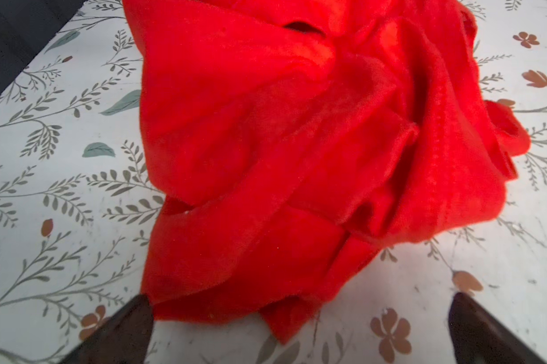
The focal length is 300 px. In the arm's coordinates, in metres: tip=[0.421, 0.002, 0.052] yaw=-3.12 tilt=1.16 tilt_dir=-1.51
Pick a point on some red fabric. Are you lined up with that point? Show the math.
Red fabric: pixel (327, 141)
Where the gripper would land if lowered vertically: (305, 334)
Error right in the picture ≈ 0.013 m
Error up in the picture ≈ 0.036 m
Picture right, in the arm's axes = (cos(yaw), sin(yaw)) = (cos(-3.12), sin(-3.12)) = (-1.000, -0.022)
Picture up, in the arm's axes = (-sin(yaw), cos(yaw)) = (0.022, -1.000)
Move = error right × picture right + error up × picture up = 0.013 × (-1.000, -0.022) + 0.036 × (0.022, -1.000) = (-0.012, -0.036) m
Goal = tip + move = (0.421, 0.002) + (-0.012, -0.036) = (0.409, -0.034) m
Distance to move = √((-0.012)² + (-0.036)²) = 0.038 m
Lined up (within 0.02 m)? 0.038 ≥ 0.02, so no
